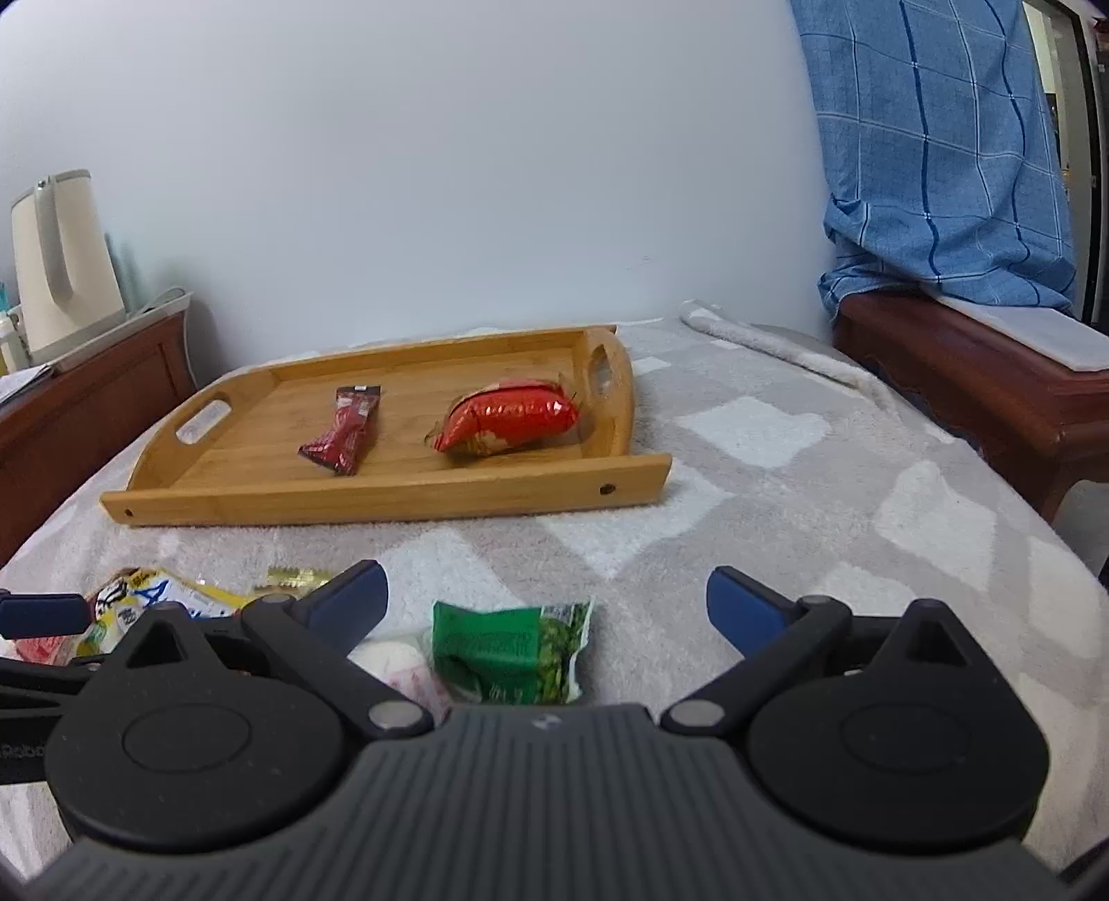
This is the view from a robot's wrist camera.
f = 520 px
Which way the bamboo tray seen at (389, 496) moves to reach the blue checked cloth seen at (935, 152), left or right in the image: right.
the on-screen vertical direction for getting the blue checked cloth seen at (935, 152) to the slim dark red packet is down
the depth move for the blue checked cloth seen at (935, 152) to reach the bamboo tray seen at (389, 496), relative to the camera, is closer
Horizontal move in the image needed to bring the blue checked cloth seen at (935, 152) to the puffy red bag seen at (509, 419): left.
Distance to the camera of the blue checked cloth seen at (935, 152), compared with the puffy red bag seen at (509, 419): farther.
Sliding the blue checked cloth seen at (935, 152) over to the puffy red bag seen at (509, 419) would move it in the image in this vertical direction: down.
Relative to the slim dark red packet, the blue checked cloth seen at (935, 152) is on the right in the image.
